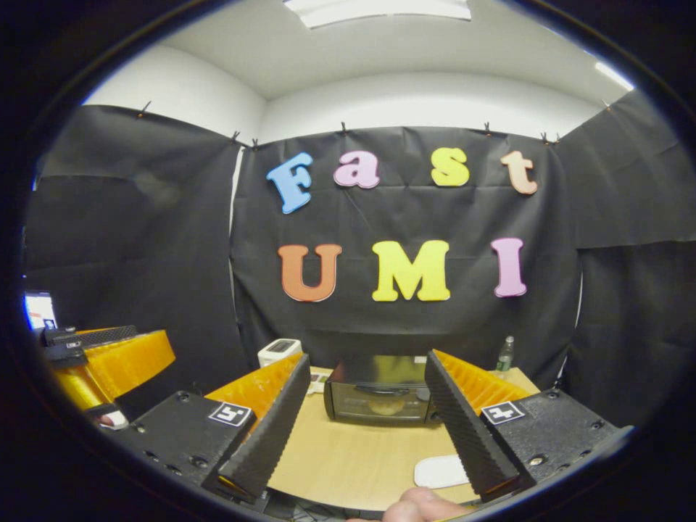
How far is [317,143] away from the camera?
117.0 centimetres

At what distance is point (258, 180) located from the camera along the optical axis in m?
1.134

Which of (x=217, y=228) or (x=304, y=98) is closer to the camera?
(x=217, y=228)

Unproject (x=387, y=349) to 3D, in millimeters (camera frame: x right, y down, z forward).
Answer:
(179, 466, 1002)

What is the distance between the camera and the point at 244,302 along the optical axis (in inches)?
42.74

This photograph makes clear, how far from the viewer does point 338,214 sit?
1120mm

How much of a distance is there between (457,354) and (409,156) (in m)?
1.157

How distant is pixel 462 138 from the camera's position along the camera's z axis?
1.043m

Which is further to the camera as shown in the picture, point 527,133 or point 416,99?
point 416,99

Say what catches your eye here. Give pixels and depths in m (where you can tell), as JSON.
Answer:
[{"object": "bar handle", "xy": [377, 390], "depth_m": 0.501}, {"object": "bottle", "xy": [505, 352], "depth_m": 0.682}, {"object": "white plate", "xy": [441, 471]}, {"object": "white toaster", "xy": [280, 351], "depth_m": 0.807}]

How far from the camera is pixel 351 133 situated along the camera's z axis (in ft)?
3.788

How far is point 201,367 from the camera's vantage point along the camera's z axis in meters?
0.859

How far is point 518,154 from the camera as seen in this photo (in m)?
0.952

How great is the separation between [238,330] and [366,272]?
0.722 meters

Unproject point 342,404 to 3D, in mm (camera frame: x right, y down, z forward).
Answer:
(-24, 458, 538)

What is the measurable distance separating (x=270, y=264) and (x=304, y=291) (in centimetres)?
22.4

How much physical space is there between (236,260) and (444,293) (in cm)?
101.6
